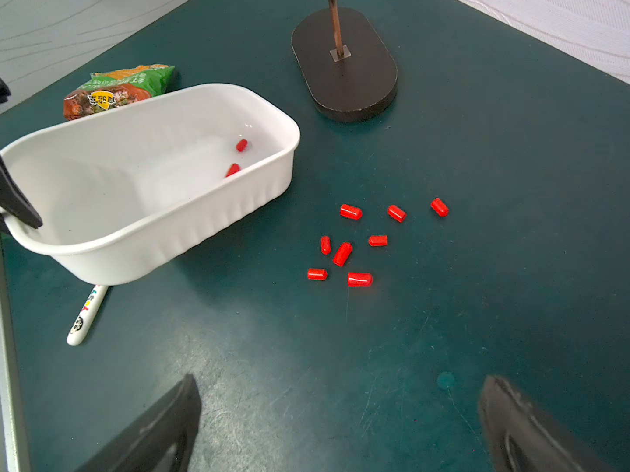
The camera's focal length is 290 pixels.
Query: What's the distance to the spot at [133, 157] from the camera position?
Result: 34.8 cm from the camera.
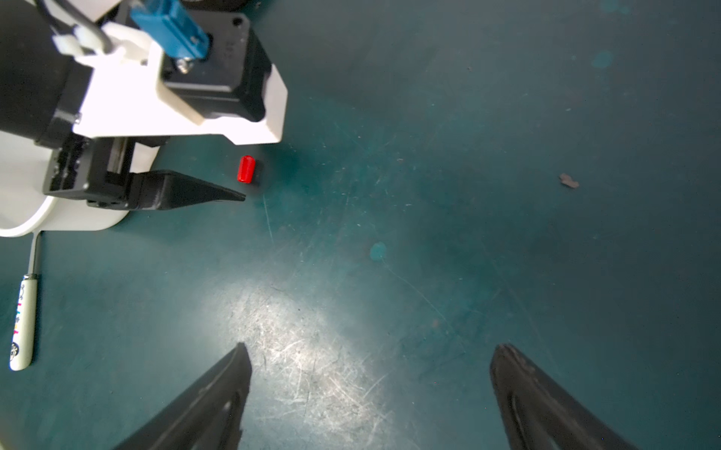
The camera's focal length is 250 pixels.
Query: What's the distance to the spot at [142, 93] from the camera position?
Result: 11.9 cm from the camera.
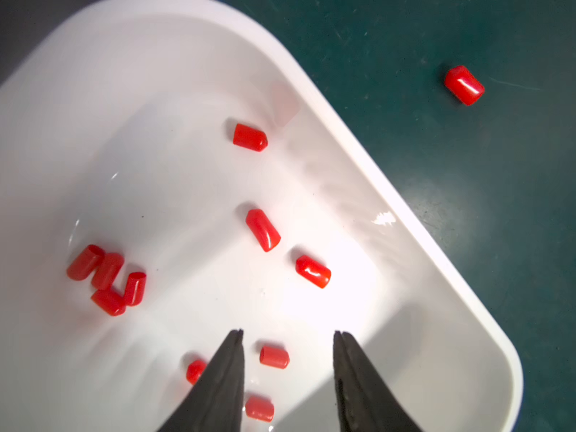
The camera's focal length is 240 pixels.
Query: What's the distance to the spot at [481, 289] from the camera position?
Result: 18.3 cm from the camera.
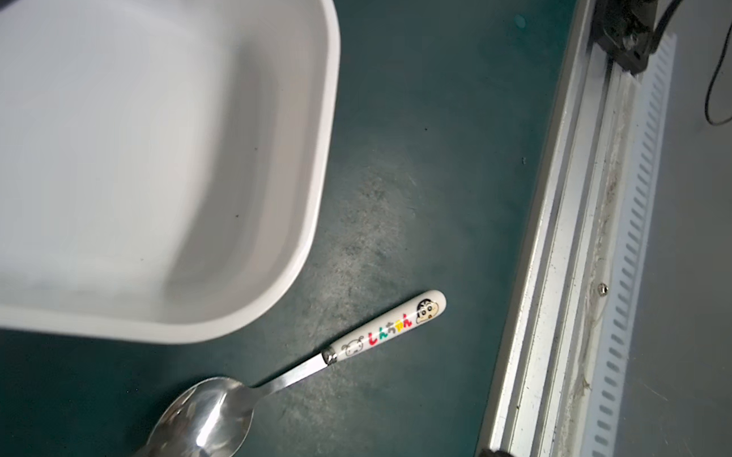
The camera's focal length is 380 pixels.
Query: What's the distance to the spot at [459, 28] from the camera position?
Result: 29.6 cm from the camera.
